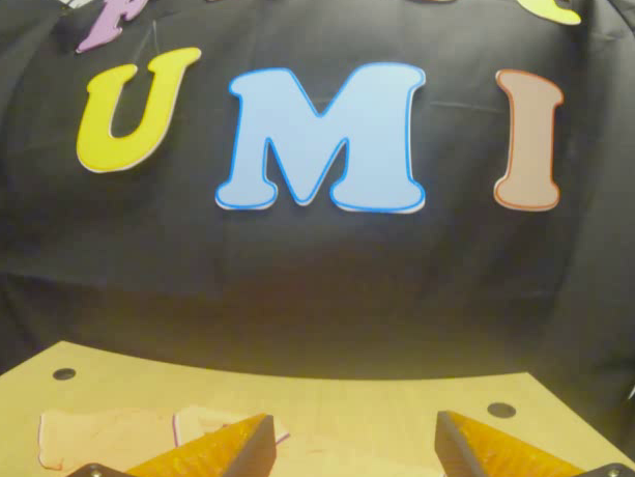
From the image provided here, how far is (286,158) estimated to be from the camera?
0.541m

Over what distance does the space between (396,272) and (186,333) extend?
1.363 ft

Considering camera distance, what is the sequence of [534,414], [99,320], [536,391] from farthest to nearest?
[99,320] > [536,391] > [534,414]

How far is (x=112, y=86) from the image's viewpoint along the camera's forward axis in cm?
57.7

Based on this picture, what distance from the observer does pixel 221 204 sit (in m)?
0.557

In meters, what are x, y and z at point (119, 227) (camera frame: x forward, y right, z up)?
(0.575, -0.395, 0.036)

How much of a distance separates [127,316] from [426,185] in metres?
0.637

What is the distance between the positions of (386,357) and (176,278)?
1.400ft

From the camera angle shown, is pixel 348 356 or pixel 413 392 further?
pixel 348 356

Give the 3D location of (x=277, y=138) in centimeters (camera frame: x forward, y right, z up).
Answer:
(54.1, -7.2, 19.4)

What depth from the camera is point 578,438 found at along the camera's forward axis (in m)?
0.299

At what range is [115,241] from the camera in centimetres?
57.6

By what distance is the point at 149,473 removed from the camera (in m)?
0.073

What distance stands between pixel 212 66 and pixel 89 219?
0.426 metres

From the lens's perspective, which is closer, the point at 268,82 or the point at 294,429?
the point at 294,429

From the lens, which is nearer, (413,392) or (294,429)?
(294,429)

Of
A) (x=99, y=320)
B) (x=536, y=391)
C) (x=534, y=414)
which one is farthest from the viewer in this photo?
(x=99, y=320)

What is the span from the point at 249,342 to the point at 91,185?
0.501 metres

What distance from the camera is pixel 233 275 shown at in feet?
1.849

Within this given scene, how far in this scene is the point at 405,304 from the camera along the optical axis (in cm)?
55.3

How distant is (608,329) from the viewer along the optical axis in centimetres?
45.9

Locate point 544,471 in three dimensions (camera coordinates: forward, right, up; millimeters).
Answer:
(60, 71, -82)

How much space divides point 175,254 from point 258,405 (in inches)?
13.11
